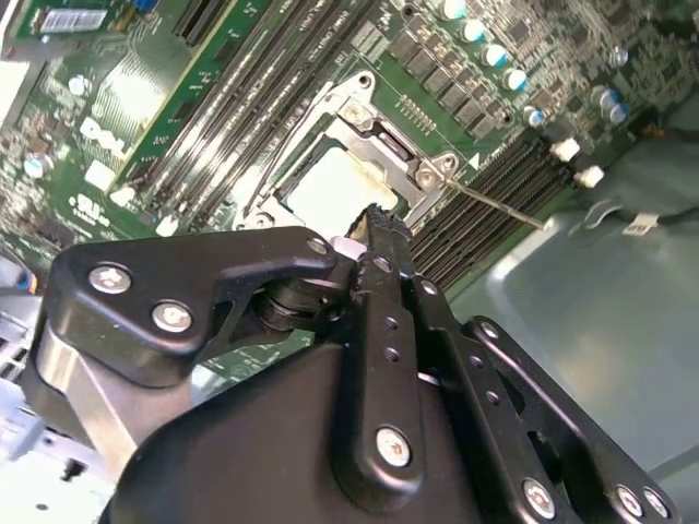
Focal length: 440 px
Of the locking levers at (496, 205) and point (679, 188), the camera is closer to point (679, 188).
The depth at point (180, 249) is 8.5 centimeters.
The depth of point (457, 190) is 21.8 centimeters.
Between point (178, 152) and point (666, 302), the one that lies farther from the camera is point (178, 152).
